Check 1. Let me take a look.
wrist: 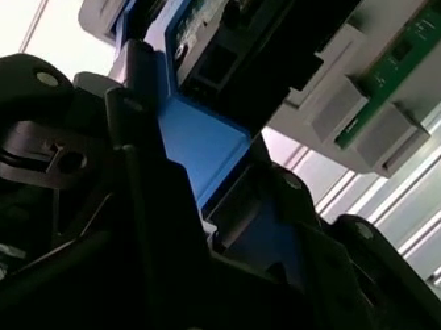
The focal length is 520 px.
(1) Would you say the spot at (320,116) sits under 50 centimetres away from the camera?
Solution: Yes
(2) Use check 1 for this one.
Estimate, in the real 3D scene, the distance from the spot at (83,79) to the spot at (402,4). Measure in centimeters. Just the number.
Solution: 21.3
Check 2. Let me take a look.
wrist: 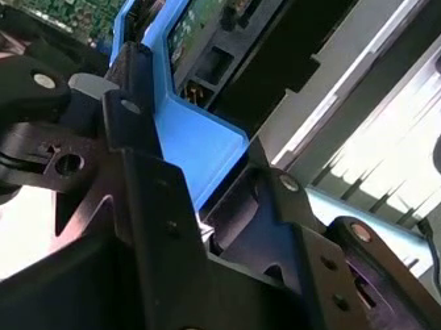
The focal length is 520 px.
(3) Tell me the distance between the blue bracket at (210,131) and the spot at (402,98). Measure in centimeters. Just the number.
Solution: 43.4
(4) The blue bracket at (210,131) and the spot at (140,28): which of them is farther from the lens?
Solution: spot at (140,28)
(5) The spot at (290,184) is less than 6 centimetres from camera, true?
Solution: No
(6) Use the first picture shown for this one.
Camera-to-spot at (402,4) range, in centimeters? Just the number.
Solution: 28.4
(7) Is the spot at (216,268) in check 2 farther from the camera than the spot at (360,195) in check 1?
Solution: No
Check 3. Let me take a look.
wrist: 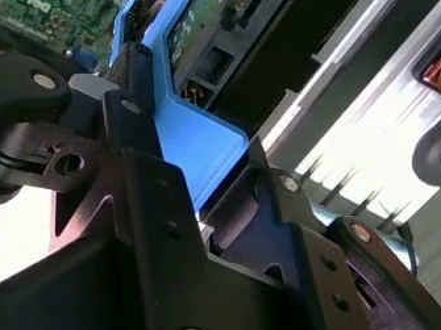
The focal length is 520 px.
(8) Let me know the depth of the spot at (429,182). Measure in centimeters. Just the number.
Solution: 58.0
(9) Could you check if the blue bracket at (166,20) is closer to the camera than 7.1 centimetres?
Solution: No
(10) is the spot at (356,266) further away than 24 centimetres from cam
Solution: No
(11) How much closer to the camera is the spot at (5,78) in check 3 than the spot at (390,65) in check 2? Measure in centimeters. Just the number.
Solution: 20.5
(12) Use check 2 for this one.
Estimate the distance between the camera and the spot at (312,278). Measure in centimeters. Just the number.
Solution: 9.4
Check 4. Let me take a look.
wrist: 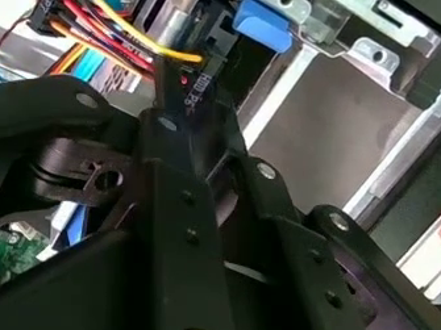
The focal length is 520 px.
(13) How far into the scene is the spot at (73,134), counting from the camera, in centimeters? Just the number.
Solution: 10.5
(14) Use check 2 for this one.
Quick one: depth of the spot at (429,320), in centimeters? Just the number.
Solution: 10.8
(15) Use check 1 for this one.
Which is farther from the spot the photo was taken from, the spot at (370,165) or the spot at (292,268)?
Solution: spot at (370,165)
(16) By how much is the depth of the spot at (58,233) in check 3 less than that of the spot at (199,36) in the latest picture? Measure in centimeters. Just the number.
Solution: 5.0
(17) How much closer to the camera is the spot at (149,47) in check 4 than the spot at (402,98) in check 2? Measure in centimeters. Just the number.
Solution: 37.5
